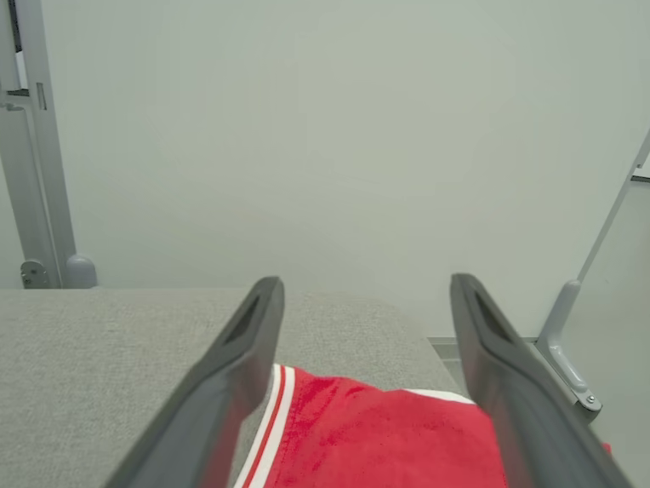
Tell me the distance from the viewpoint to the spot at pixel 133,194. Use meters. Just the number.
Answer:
0.606
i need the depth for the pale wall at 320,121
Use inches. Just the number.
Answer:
23.4
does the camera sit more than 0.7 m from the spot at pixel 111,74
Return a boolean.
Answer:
False
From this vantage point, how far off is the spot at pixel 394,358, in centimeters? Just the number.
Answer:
39.0
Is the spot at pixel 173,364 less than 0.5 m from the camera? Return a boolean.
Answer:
True
